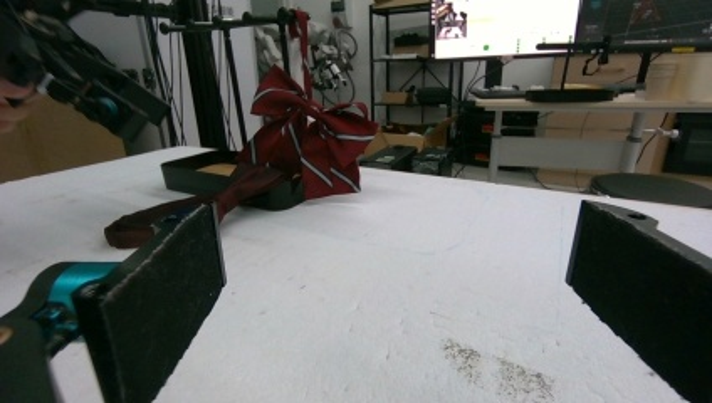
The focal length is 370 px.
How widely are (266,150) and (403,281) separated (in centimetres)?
21.8

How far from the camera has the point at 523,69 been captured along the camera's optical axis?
2.769 m

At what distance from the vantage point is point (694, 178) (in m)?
1.975

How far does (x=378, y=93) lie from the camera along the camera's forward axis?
3.469 meters

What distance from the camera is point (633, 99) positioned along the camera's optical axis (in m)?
1.241

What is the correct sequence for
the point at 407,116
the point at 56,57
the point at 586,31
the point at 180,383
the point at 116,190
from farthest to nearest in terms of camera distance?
the point at 407,116 > the point at 586,31 > the point at 116,190 > the point at 56,57 > the point at 180,383

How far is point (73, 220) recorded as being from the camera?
366 mm

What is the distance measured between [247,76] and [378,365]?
2527 millimetres

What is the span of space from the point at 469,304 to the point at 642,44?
1.760m

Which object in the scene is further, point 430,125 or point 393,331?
point 430,125

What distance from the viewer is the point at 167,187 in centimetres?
44.9

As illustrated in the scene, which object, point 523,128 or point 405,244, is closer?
point 405,244

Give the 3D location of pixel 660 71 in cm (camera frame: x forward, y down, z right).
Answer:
(118.5, -42.8, 100.1)

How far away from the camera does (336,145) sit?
1.196 feet

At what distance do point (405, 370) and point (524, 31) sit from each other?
1.733 metres

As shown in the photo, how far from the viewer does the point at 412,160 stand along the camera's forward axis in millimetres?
1859

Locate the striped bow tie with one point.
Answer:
(306, 140)

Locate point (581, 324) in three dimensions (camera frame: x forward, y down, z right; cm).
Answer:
(20.0, 6.8, 12.6)
